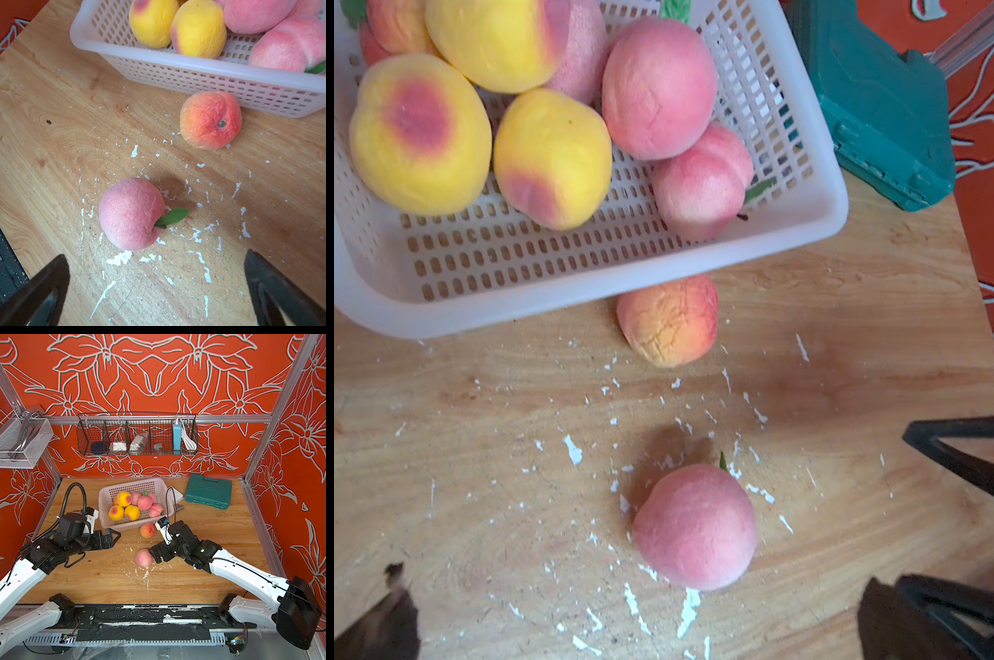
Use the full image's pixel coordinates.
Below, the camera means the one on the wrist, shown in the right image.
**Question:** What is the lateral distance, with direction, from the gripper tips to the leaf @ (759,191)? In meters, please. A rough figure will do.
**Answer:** right: 0.12 m

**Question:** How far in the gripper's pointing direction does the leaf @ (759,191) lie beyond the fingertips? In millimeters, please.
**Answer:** 326 mm

